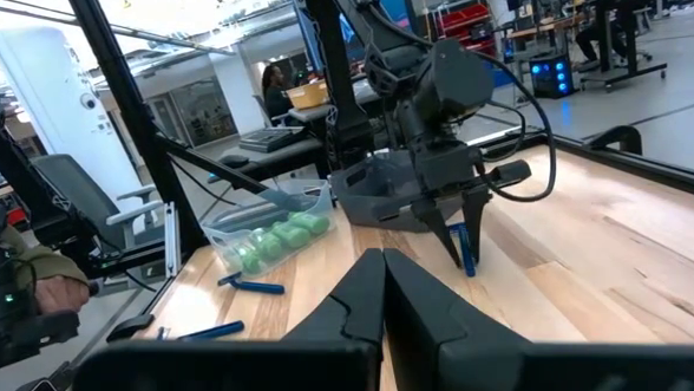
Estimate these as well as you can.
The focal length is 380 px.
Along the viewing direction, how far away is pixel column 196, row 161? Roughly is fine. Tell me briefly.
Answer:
About 73 centimetres.
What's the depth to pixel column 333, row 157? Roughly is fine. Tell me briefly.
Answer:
Maybe 74 centimetres.
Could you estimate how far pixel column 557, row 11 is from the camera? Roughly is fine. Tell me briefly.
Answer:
Around 377 centimetres.
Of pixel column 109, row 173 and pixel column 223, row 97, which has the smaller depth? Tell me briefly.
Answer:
Closer: pixel column 109, row 173
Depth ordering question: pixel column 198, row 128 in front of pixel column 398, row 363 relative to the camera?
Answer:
no
